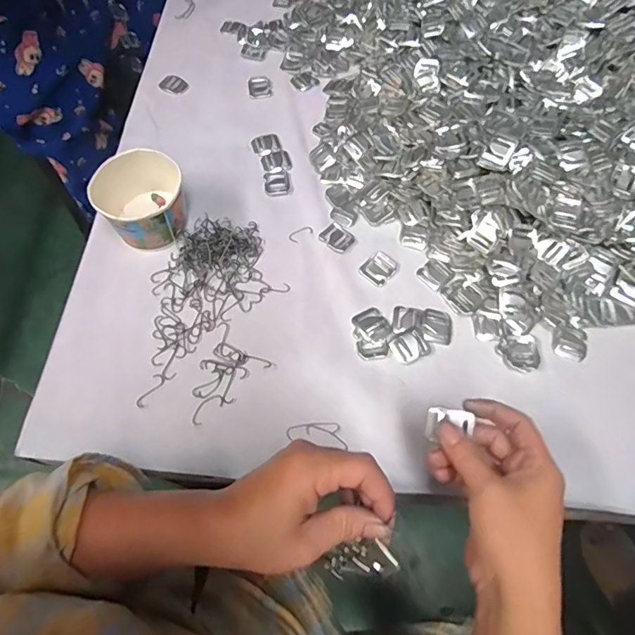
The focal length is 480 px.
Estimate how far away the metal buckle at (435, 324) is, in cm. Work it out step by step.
Opposite edges: (435, 309), (435, 343)
Actual span ≈ 3.5 cm
Span in pixels = 343 − 309 = 34 px
Depth = focal length × actual span ÷ span in pixels = 480 × 3.5 ÷ 34 = 49.4 cm
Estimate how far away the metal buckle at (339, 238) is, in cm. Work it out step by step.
Opposite edges: (325, 228), (350, 247)
Actual span ≈ 3.5 cm
Span in pixels = √((350 − 325)² + (247 − 228)²) = 31 px
Depth = focal length × actual span ÷ span in pixels = 480 × 3.5 ÷ 31 = 54.2 cm
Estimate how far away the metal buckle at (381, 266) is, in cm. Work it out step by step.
Opposite edges: (389, 256), (369, 280)
Actual span ≈ 3.4 cm
Span in pixels = √((389 − 369)² + (280 − 256)²) = 31 px
Depth = focal length × actual span ÷ span in pixels = 480 × 3.4 ÷ 31 = 52.6 cm
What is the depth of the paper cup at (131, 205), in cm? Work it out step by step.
Opposite edges: (138, 148), (138, 250)
Actual span ≈ 11.1 cm
Span in pixels = 250 − 148 = 102 px
Depth = focal length × actual span ÷ span in pixels = 480 × 11.1 ÷ 102 = 52.2 cm
